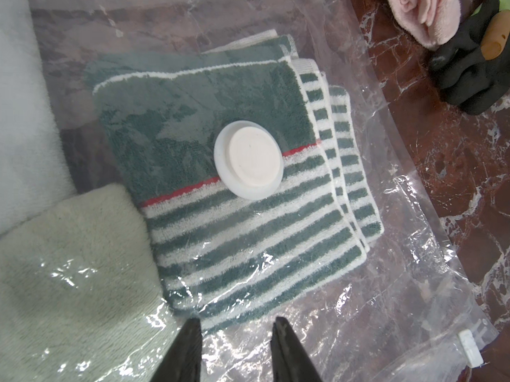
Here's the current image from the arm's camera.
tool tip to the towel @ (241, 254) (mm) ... 65
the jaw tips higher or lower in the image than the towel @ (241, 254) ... lower
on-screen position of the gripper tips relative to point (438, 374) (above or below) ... above
